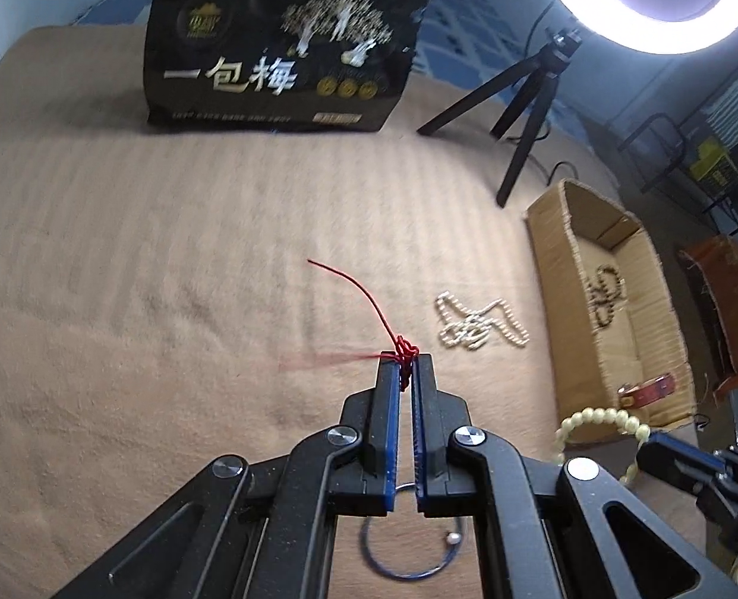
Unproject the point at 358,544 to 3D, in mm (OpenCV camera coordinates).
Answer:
(-10, 149, 186)

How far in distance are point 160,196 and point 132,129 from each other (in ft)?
0.288

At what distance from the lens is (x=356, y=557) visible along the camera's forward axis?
18.1 centimetres

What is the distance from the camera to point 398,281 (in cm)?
27.8

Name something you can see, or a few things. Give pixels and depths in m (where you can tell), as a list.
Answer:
- tan blanket (104, 282): 0.197 m
- small pearl stud (452, 536): 0.201 m
- thin red cord (399, 351)
- black tripod (542, 106): 0.300 m

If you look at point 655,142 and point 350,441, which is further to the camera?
point 655,142

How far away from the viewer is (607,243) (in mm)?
395

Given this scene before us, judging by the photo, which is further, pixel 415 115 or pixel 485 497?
pixel 415 115

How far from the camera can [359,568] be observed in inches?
7.03

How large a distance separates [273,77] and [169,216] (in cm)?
13.9

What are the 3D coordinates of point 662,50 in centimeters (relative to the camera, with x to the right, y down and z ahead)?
(28.0, -23.7, 20.2)

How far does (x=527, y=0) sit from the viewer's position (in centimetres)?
107.8

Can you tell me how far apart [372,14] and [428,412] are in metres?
0.305

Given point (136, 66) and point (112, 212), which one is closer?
point (112, 212)

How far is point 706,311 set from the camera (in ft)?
3.683

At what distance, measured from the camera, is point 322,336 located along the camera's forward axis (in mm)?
239

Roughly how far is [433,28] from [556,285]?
2.069 feet

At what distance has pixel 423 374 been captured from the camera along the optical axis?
0.354 feet
